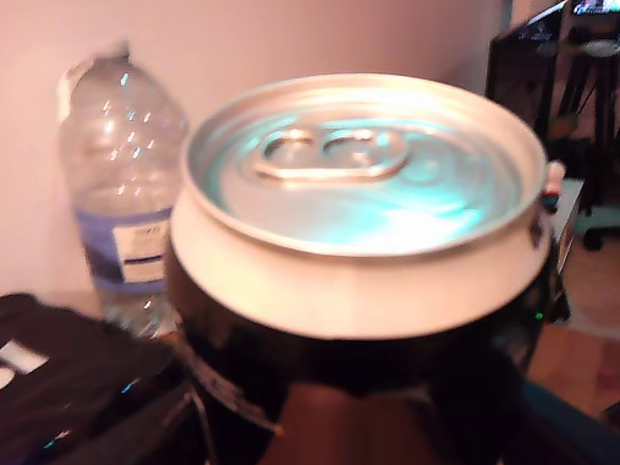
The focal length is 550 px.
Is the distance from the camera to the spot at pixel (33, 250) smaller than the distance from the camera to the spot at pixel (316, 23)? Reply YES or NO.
YES.
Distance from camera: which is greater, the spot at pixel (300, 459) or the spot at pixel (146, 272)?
spot at pixel (146, 272)
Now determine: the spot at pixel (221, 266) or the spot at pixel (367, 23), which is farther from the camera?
spot at pixel (367, 23)
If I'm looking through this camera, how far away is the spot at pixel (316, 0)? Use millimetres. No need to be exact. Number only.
1048
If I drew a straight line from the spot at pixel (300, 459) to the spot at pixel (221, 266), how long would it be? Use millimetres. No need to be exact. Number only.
32
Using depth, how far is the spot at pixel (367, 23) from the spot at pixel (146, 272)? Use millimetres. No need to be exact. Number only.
829
